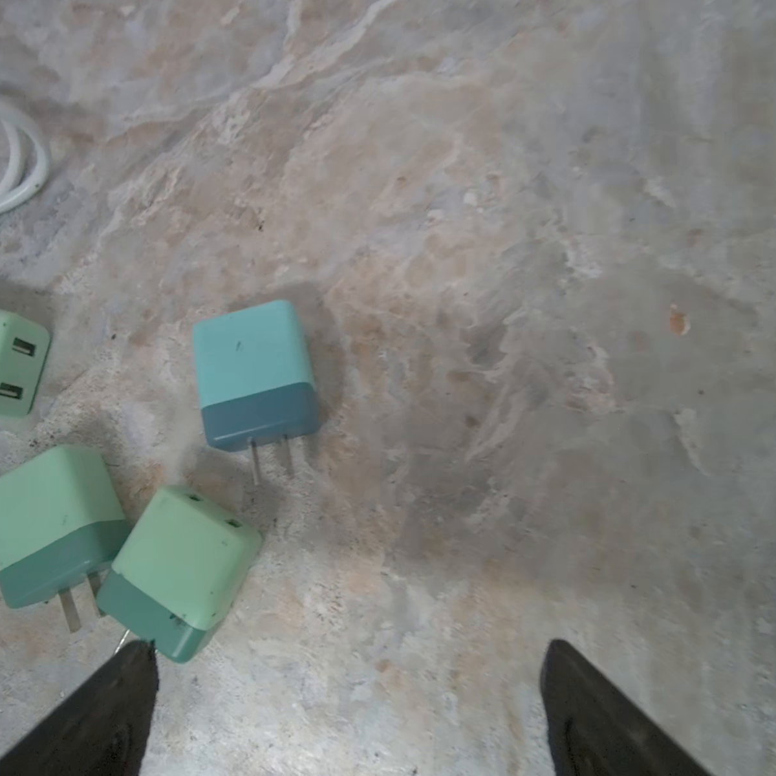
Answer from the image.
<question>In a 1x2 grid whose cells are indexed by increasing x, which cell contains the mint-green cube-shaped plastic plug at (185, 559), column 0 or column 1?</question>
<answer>column 0</answer>
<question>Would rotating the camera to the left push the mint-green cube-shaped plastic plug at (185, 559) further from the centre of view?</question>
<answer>no</answer>
